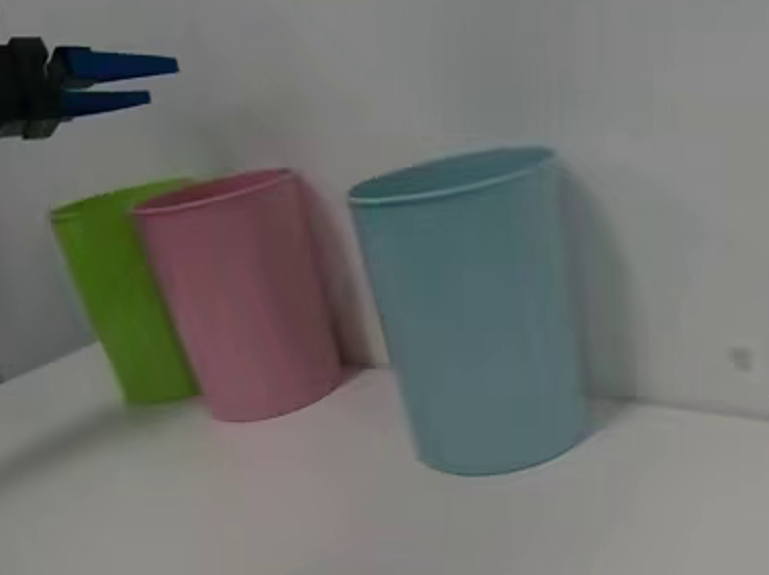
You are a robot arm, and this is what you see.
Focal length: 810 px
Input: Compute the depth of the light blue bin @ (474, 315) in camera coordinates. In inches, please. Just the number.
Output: 21.0
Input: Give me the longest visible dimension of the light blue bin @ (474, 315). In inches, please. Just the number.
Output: 10.0
